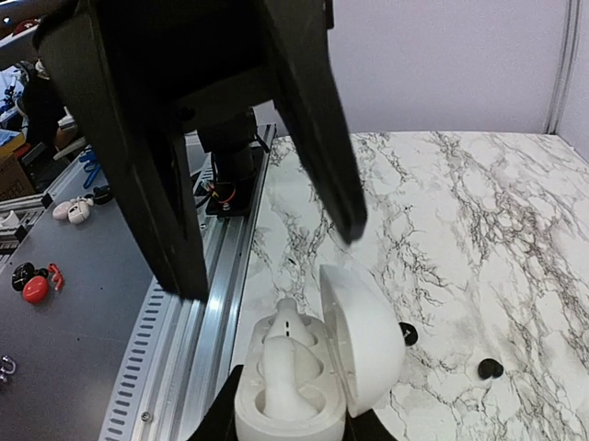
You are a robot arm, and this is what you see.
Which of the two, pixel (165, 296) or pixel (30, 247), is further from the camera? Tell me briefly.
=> That's pixel (30, 247).
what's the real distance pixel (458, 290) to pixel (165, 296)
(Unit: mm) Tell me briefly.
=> They're about 347 mm apart.
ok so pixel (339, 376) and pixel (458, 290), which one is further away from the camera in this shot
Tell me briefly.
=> Pixel (458, 290), by depth.
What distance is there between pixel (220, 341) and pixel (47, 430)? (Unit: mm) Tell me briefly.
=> About 239 mm apart.
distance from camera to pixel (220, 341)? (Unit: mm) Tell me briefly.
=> I'd say 312 mm.
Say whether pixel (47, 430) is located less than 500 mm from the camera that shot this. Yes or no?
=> yes
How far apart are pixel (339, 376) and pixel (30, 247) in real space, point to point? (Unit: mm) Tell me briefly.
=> Around 650 mm, point to point.
